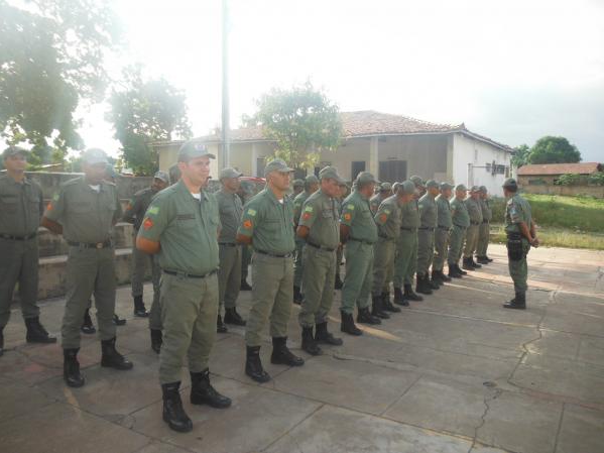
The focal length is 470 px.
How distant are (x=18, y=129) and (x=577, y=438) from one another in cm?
1935

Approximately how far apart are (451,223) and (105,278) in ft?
20.4

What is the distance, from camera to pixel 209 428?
10.3 ft

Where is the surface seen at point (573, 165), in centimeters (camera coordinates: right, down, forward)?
(3613, -806, 6266)

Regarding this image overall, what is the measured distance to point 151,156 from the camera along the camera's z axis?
3792cm

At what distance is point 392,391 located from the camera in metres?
3.74

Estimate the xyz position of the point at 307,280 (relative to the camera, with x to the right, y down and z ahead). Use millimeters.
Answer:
(50, 540, 4664)

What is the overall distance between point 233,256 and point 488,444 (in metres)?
3.43

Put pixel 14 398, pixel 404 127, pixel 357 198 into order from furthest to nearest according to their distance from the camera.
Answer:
1. pixel 404 127
2. pixel 357 198
3. pixel 14 398

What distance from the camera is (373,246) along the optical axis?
5981 millimetres

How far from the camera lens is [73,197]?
4.08 m

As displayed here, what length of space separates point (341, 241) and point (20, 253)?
3350mm

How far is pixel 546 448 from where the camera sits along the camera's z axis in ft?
9.62

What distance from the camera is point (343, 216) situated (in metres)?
5.41

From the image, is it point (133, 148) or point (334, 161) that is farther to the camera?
point (133, 148)

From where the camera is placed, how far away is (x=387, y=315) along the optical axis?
20.0 feet

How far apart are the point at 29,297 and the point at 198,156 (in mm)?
2899

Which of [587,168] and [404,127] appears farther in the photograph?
[587,168]

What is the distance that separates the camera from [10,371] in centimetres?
407

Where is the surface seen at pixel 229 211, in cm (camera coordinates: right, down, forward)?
(-88, -18, 571)

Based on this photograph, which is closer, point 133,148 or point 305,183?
point 305,183

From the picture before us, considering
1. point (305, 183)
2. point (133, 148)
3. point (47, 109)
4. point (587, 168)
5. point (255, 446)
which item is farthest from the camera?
point (587, 168)

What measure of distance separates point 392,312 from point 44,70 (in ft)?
47.4
